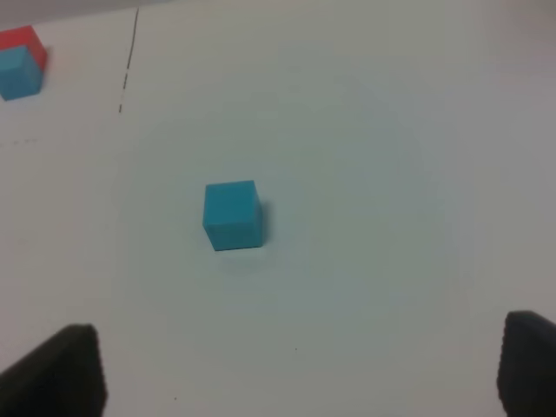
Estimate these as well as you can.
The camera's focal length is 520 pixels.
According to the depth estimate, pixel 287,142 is 49.8 centimeters from the camera.
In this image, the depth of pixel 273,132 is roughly 51.0 centimeters.
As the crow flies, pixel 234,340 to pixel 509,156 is 27.8 centimeters.
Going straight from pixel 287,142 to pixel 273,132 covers 2.1 centimeters.
